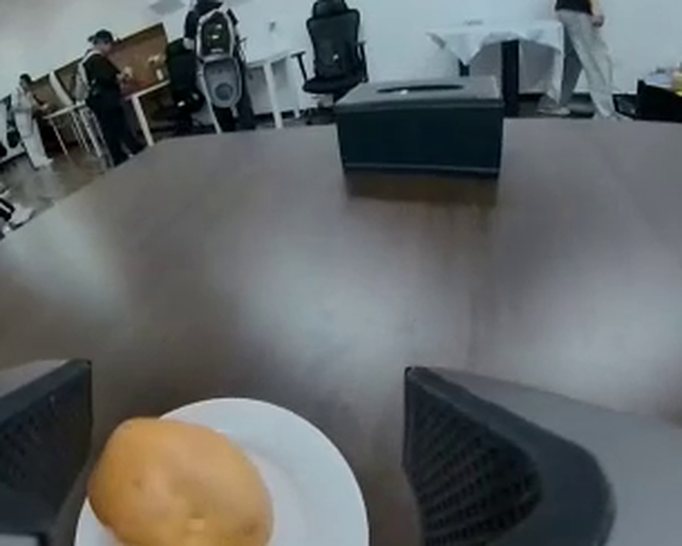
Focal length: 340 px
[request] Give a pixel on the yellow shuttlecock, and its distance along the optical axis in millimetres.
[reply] No yellow shuttlecock visible
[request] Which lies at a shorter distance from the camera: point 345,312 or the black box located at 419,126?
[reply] Point 345,312
